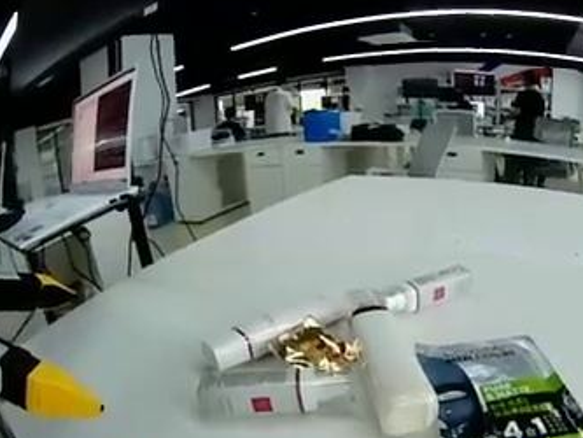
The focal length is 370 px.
<question>If I'm looking through this camera, how far away is point [478, 237], in metres? No need to be exact.</question>
<answer>About 0.6 m</answer>
<question>In three-dimensional space, how far apart are point [443, 81] and point [324, 148], in metres? No need to be exact.</question>
<answer>About 3.8 m</answer>
<question>Which of these is closer to the viewer: point [428, 11] or point [450, 261]?</question>
<answer>Point [450, 261]</answer>
<question>What is the range offset of point [457, 20] behind point [324, 148], in metres? No need to be exact.</question>
<answer>About 1.9 m</answer>
<question>What's the distance from my viewpoint to point [393, 18], in metres? No need to be exact.</question>
<answer>About 4.7 m</answer>
<question>What is the depth value of point [443, 81], in metres? No need to be exact.</question>
<answer>About 5.4 m</answer>
